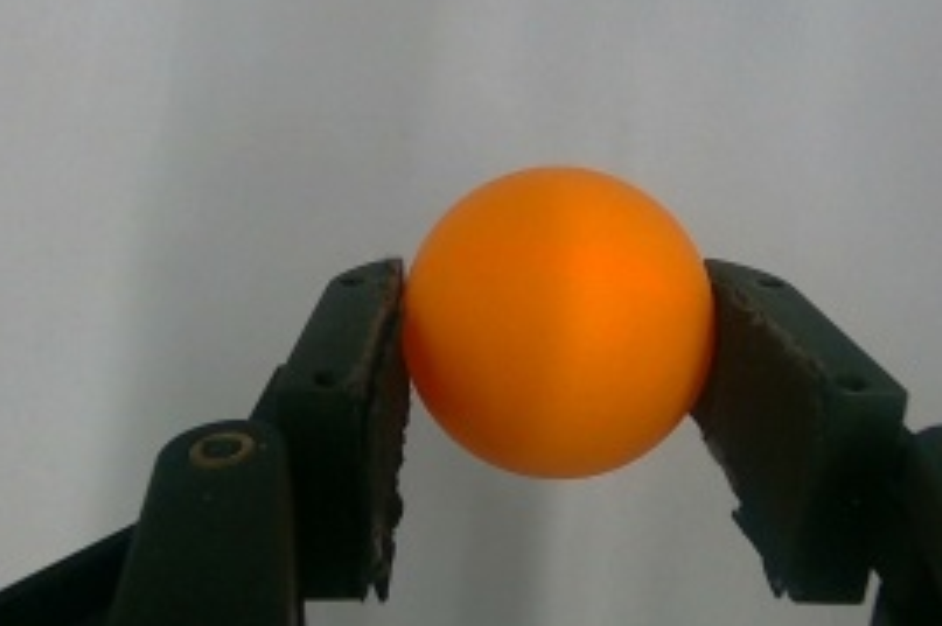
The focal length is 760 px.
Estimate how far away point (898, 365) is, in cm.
16.6
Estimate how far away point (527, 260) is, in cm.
7.7
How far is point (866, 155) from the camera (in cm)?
17.1
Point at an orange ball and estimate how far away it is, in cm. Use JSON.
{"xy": [555, 288], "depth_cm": 7.6}
